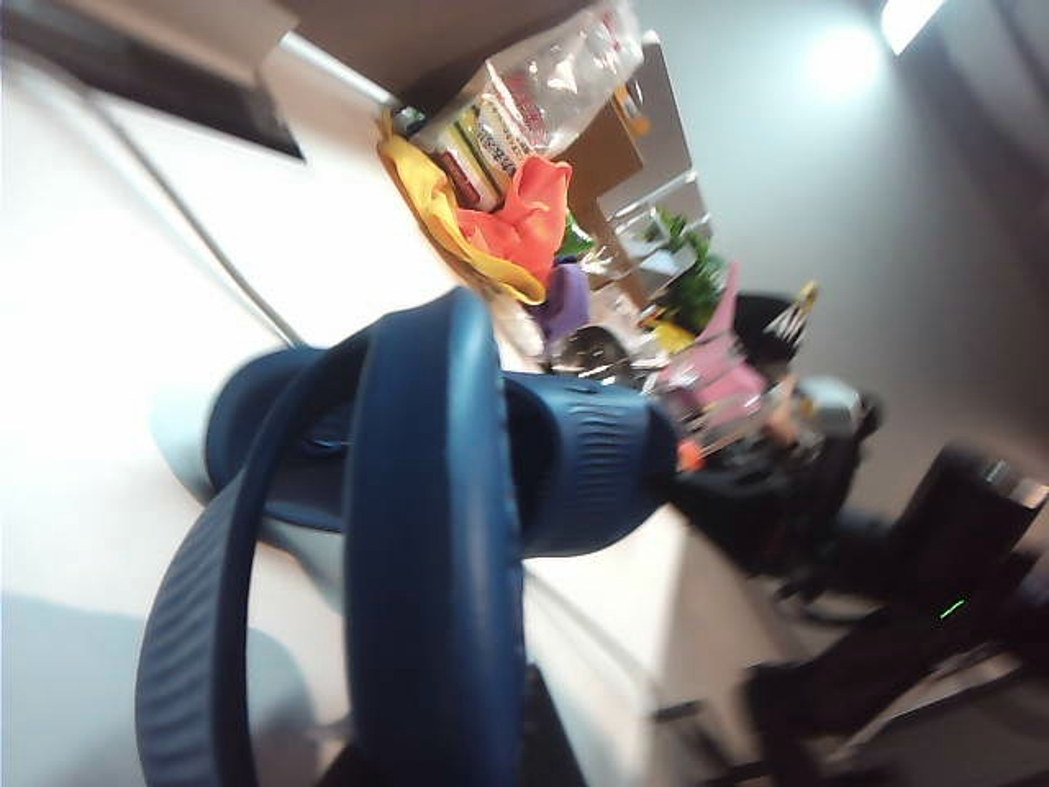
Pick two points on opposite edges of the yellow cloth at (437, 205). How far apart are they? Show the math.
Real span ≈ 23.3 cm
Endpoints: (382, 142), (523, 302)
Apparent span = sqrt((523 - 382)^2 + (302 - 142)^2) = 213 px
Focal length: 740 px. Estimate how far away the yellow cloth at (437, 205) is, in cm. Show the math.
Distance from the camera = focal length * real span / apparent span = 740 * 23.3 / 213 = 80.9 cm
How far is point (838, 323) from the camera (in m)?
4.169
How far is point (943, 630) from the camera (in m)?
0.455
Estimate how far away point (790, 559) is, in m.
0.440
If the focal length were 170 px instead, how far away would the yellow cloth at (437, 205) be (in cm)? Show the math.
Distance from the camera = focal length * real span / apparent span = 170 * 23.3 / 213 = 18.6 cm
